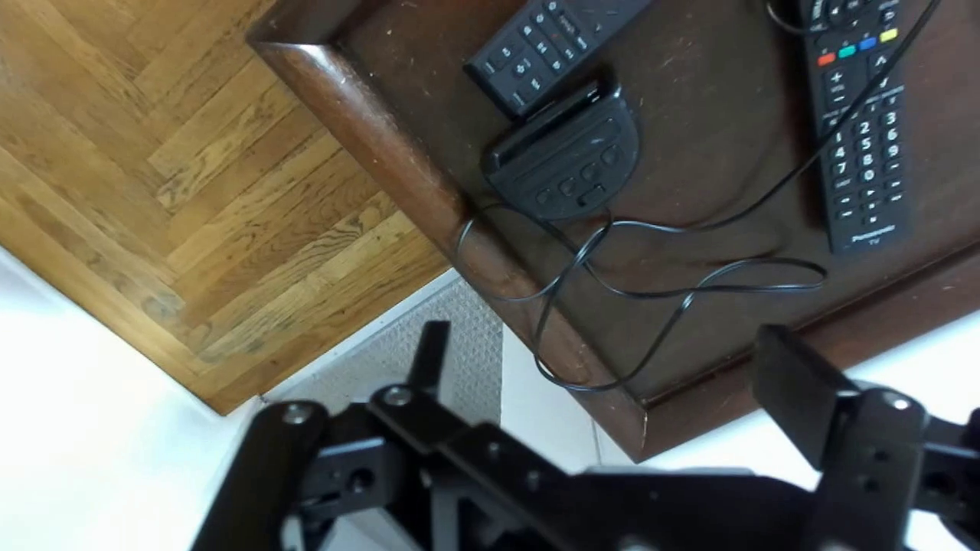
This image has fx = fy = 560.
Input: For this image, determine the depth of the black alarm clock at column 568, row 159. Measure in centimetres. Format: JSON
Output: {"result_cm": 33.0}
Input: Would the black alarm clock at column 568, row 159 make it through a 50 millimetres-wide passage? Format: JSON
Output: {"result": false}
